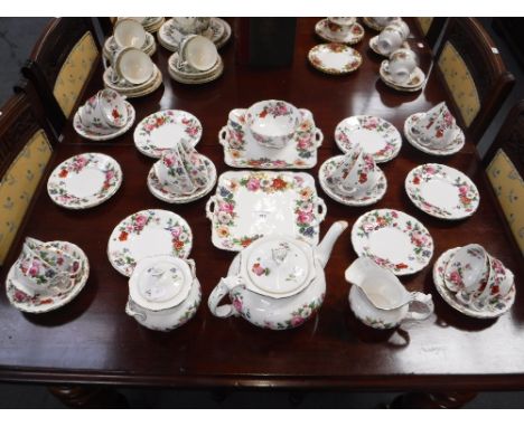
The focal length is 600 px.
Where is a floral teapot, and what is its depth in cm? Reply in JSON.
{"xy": [277, 281], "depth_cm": 90.4}
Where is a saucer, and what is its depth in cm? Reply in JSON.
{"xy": [47, 301], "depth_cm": 98.8}
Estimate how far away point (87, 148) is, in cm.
124.4
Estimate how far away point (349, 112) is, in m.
1.346
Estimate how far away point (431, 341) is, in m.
0.966
